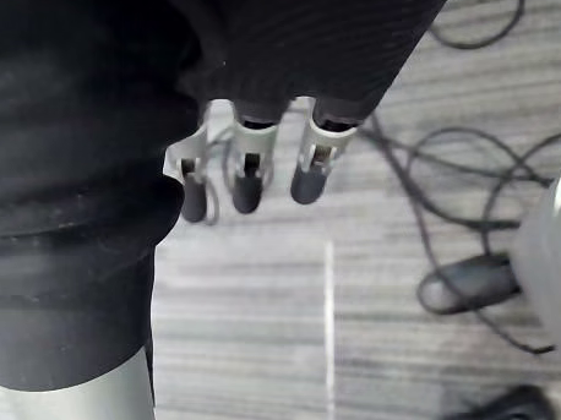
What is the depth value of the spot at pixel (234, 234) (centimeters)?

The spot at pixel (234, 234) sits about 63.1cm away.

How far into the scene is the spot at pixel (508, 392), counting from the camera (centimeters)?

Approximately 52.7cm.

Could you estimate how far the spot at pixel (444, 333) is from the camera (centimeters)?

Depth: 55.2cm.

